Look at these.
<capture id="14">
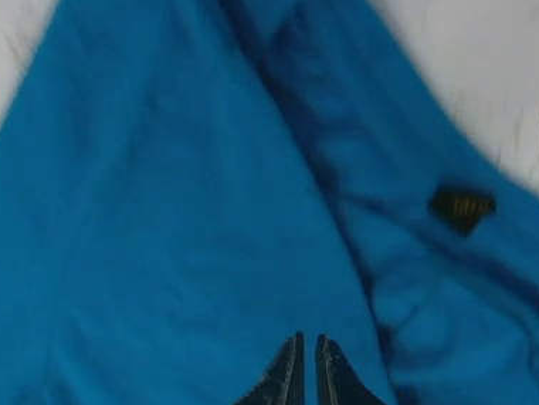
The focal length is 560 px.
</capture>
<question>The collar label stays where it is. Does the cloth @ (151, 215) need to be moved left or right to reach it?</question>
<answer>Right.</answer>
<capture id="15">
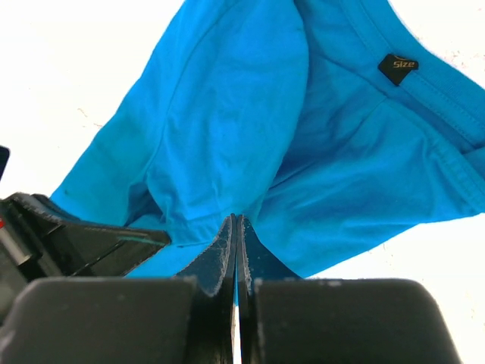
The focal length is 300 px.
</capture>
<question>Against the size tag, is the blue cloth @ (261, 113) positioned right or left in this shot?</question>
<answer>Left.</answer>
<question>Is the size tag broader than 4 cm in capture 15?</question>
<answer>Nope.</answer>
